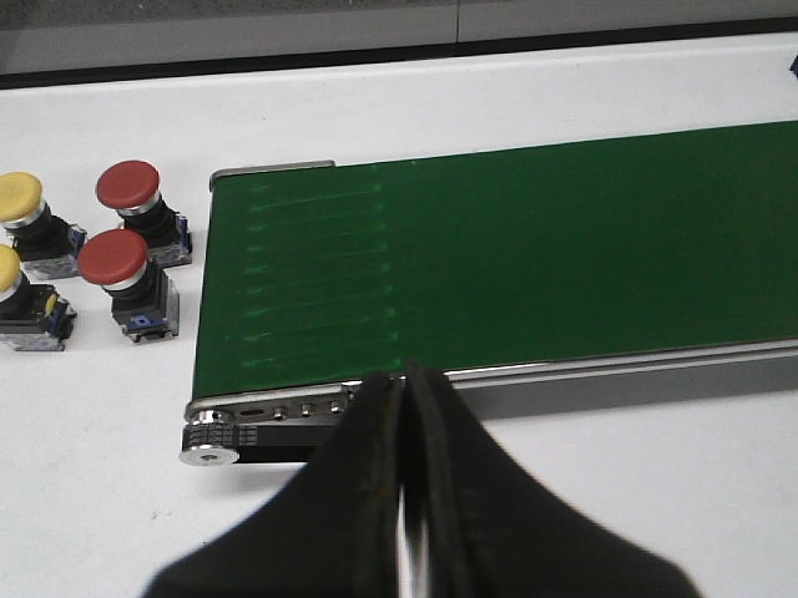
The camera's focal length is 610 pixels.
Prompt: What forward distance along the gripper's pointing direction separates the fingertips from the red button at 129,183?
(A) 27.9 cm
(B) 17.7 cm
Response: A

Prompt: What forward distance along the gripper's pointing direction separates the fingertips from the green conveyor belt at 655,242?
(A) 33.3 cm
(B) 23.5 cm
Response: B

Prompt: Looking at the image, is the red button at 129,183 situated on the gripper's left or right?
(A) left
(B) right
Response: A

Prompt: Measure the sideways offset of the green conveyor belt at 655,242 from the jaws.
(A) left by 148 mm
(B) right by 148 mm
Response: B

